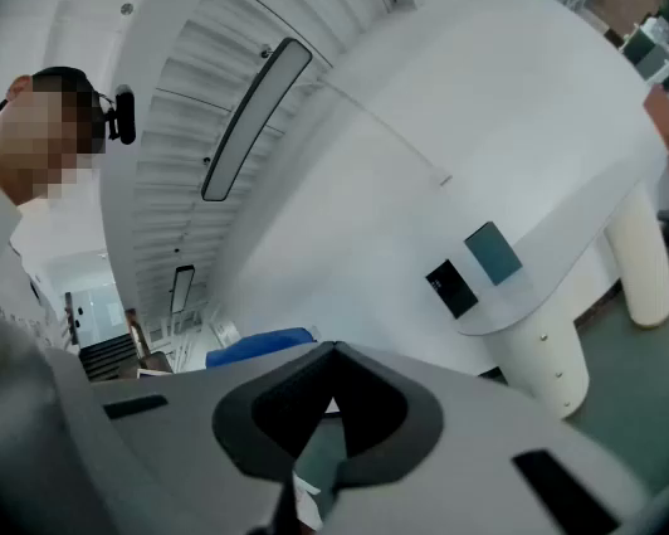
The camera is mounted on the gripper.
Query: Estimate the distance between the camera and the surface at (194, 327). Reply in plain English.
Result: It's roughly 346 centimeters from the lens.
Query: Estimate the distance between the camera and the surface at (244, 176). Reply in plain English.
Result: It's roughly 162 centimeters from the lens.
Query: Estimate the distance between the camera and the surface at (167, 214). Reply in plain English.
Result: It's roughly 135 centimeters from the lens.
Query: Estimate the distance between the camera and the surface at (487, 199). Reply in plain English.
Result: It's roughly 84 centimeters from the lens.
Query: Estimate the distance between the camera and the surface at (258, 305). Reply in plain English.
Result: It's roughly 210 centimeters from the lens.
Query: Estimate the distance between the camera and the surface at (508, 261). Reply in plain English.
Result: It's roughly 63 centimeters from the lens.
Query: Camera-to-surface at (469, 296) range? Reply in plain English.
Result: The depth is 71 centimeters.
